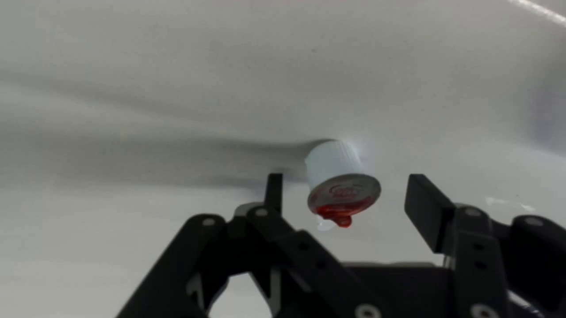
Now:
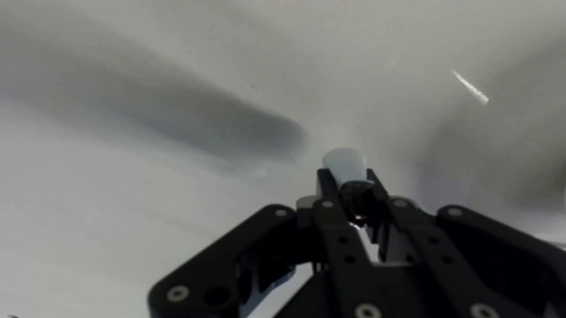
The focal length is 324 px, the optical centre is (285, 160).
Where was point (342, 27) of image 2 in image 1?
out of view
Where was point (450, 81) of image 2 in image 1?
out of view
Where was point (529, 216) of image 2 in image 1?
out of view
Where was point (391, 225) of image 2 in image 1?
on the gripper
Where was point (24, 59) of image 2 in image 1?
[39, 93]
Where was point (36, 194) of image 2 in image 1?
[97, 231]
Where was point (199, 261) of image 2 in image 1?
on the gripper
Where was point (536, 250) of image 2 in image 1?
on the gripper
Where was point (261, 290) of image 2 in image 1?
on the gripper
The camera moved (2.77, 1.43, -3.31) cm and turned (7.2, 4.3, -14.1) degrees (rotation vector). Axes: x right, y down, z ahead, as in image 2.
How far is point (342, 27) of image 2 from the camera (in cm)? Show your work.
Match in image 1: out of view, so can't triangulate
Depth by eye ≈ 14.7 cm
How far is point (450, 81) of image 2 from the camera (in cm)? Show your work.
Match in image 1: out of view, so can't triangulate
Depth by eye ≈ 16.3 cm
